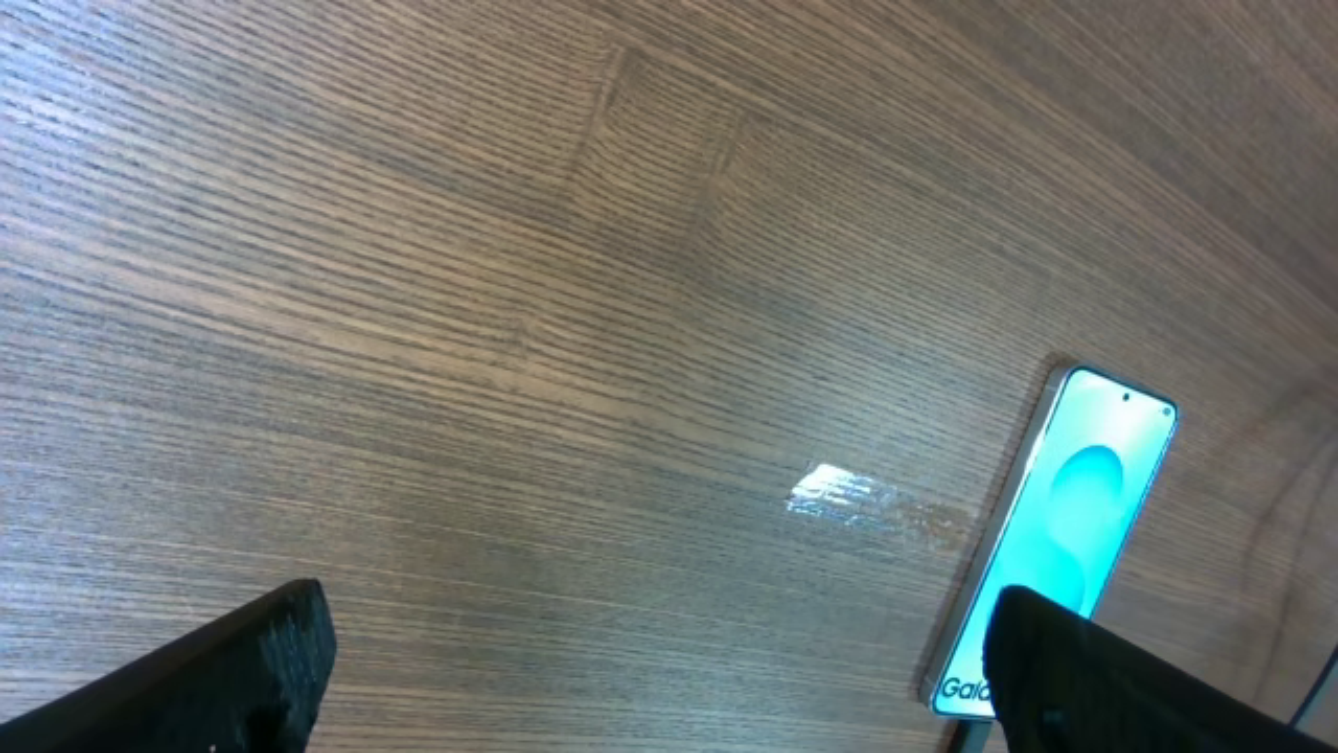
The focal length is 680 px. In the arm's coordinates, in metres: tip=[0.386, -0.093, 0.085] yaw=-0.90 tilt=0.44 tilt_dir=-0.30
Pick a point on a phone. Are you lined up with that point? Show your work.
Phone: at (1102, 425)
Spot straight below the gripper: (537, 428)
Gap right in the image ≈ 0.213 m
Gap up in the image ≈ -0.017 m
Image right, in the arm's axes = (cos(yaw), sin(yaw)) = (cos(-0.90), sin(-0.90)) = (0.622, -0.783)
Image up, in the arm's axes = (-sin(yaw), cos(yaw)) = (0.783, 0.622)
Move = gap right · image right + gap up · image up = 0.213 · (0.622, -0.783) + (-0.017) · (0.783, 0.622) = (0.119, -0.177) m
New position = tip + move = (0.386, -0.093) + (0.119, -0.177) = (0.505, -0.270) m
Length of the move = √(0.119² + (-0.177)²) = 0.213 m
Lined up (within 0.02 m)? 0.213 ≥ 0.02, so no
